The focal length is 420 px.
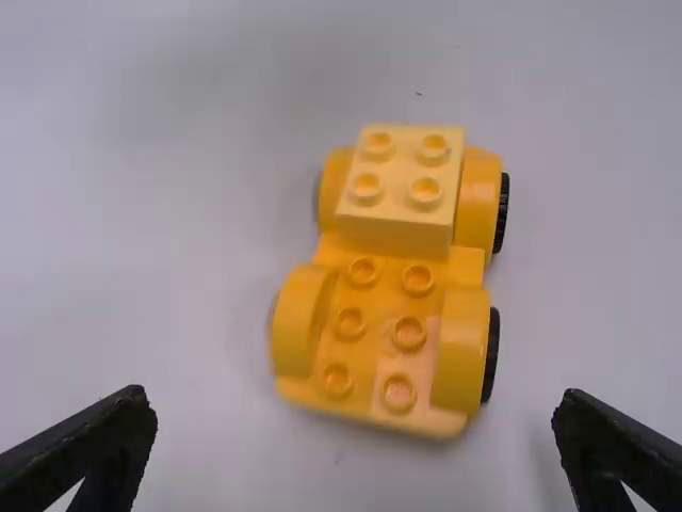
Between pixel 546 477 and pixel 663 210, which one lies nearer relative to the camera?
pixel 546 477

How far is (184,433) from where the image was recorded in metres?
0.13

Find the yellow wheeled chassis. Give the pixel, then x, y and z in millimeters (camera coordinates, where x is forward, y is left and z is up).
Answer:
[373,309], at (118, -7, -14)

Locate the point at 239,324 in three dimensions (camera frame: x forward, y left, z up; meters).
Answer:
(0.148, 0.039, -0.023)

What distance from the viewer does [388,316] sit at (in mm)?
117

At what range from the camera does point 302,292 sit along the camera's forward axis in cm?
11.5

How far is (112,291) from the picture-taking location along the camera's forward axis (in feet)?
0.54

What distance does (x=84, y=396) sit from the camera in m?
0.14

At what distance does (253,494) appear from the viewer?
119 mm

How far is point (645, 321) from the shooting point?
0.13 meters

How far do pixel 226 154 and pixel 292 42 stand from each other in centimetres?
8.8

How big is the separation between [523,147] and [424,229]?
0.08 m

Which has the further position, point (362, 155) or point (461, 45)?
point (461, 45)

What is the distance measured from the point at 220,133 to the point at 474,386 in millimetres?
167

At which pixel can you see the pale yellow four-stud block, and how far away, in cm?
(396, 174), 12.1 cm

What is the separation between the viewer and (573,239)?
144mm

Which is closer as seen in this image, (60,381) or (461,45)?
(60,381)

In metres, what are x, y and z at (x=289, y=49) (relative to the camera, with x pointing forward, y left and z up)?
(0.231, 0.034, 0.117)

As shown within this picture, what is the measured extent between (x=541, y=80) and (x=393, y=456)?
0.561ft
